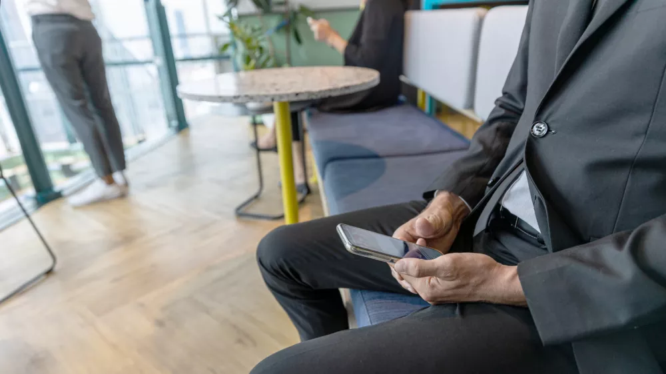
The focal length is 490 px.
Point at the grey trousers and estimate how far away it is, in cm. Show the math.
Location: (80, 85)
Opposite edges: (52, 14), (114, 170)
Apparent span = sqrt((114 - 52)^2 + (170 - 14)^2) = 168 px
Real span ≈ 83.8 cm
Distance = focal length * real span / apparent span = 490 * 83.8 / 168 = 244.4 cm
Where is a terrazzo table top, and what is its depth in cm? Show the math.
Location: (281, 84)
Opposite edges: (179, 90), (379, 78)
Apparent span = sqrt((379 - 179)^2 + (90 - 78)^2) = 200 px
Real span ≈ 66.5 cm
Distance = focal length * real span / apparent span = 490 * 66.5 / 200 = 162.9 cm
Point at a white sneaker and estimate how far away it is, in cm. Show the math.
Location: (96, 193)
Opposite edges: (67, 200), (122, 188)
Apparent span = sqrt((122 - 67)^2 + (200 - 188)^2) = 56 px
Real span ≈ 30.0 cm
Distance = focal length * real span / apparent span = 490 * 30.0 / 56 = 262.5 cm
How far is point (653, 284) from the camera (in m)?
0.823
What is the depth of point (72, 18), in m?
2.380
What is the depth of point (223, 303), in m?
1.758
